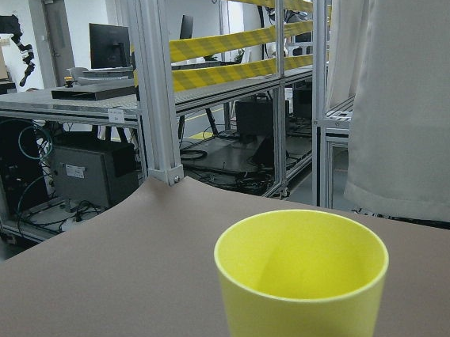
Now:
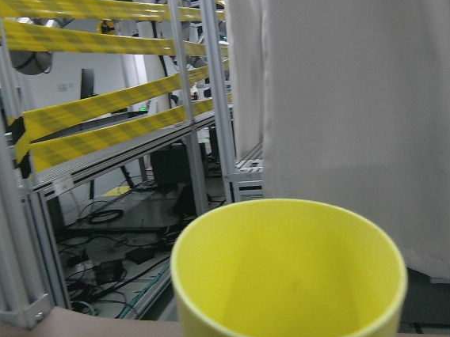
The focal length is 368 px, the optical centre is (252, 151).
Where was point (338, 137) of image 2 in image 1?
[433, 94]
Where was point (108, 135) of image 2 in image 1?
[207, 76]
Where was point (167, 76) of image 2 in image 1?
[264, 27]
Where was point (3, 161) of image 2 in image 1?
[167, 56]
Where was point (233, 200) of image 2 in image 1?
[318, 144]
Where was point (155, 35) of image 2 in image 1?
out of view
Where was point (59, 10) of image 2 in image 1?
out of view
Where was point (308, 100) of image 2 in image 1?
[408, 53]
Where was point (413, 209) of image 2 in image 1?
out of view
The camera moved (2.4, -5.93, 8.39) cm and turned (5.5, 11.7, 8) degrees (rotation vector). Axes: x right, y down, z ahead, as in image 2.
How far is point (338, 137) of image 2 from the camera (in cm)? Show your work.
Same point in image 1: (433, 94)
Lens distortion: small
Without the rotation = (433, 94) rotated by (-5.5, -11.7, -8) degrees = (339, 115)
Parallax in y = 115 - 137 = -22 px
Pixels from centre = 115 - 151 = -36 px
Depth = (focal length · move down - pixels from centre · move ahead) / parallax = (368 · (-5.93) - (-36) · 8.39) / (-22) = (-2182.24 - (-302.04)) / (-22) = -1880.2 / (-22) = 85.5 cm
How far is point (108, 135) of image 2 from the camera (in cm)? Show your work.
Same point in image 1: (207, 76)
Lens distortion: small
Without the rotation = (207, 76) rotated by (-5.5, -11.7, -8) degrees = (121, 122)
Parallax in x = 121 - 108 = 13 px
Pixels from centre = 121 - 252 = -131 px
Depth = (focal length · move right - pixels from centre · move ahead) / parallax = (368 · 2.4 - (-131) · 8.39) / 13 = (883.2 - (-1099.09)) / 13 = 1982.29 / 13 = 152.5 cm
